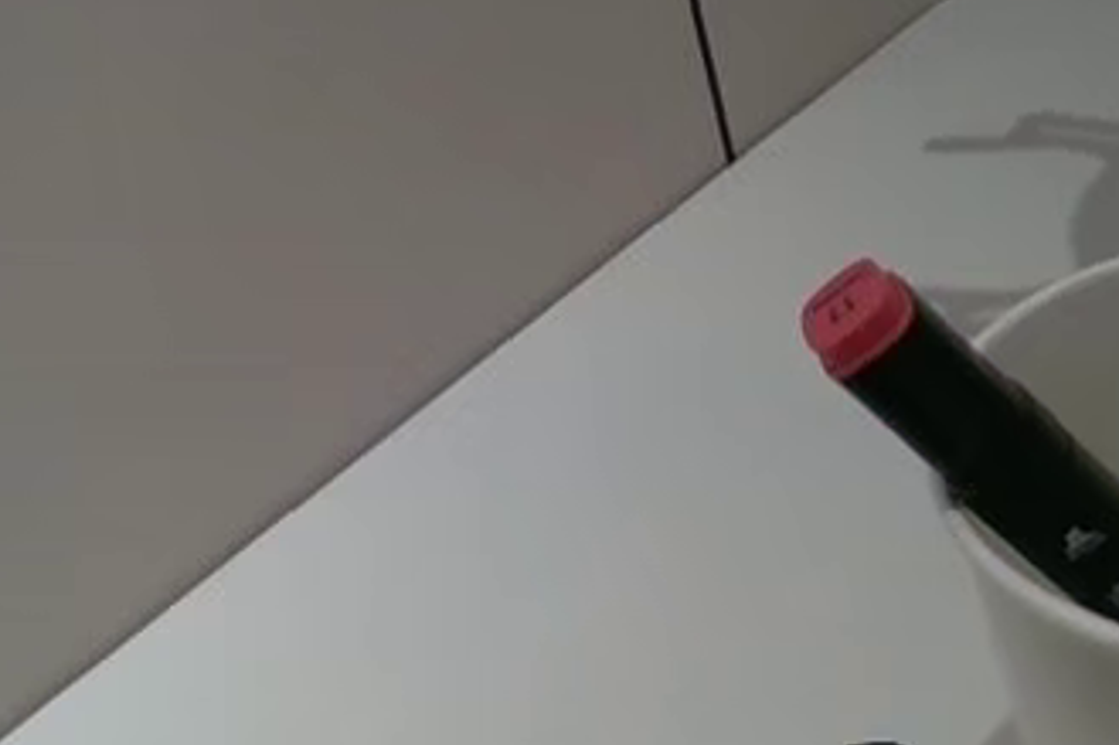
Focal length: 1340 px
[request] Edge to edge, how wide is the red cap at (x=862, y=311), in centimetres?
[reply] Just about 1.4 cm.
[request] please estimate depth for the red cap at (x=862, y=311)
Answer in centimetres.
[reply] Estimated at 16.3 cm.
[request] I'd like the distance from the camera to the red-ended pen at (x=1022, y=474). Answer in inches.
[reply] Roughly 7.0 in.
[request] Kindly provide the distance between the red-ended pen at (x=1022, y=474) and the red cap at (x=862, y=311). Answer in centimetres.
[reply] Looks like 3.5 cm.
